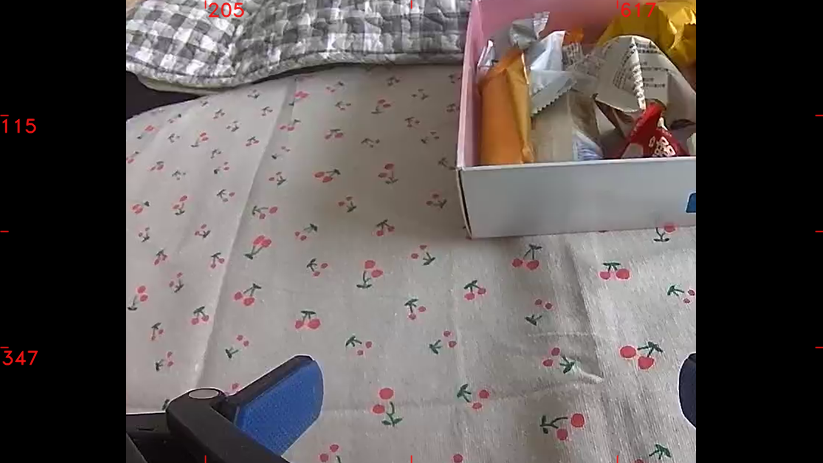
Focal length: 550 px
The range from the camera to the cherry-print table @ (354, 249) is 30.1cm.
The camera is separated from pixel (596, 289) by 23.7cm.
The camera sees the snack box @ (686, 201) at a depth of 23.9cm.
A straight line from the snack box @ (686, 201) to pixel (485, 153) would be 10.6cm long.
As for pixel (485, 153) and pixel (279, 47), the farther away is pixel (279, 47).
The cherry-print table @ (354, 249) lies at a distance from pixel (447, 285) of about 6.0cm.
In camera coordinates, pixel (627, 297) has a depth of 23.1cm.
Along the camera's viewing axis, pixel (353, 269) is 29.0cm out.
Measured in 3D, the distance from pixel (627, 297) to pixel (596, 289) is 1.5cm.
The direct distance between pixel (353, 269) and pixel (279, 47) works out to 24.5cm.
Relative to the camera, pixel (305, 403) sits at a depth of 12.8cm.
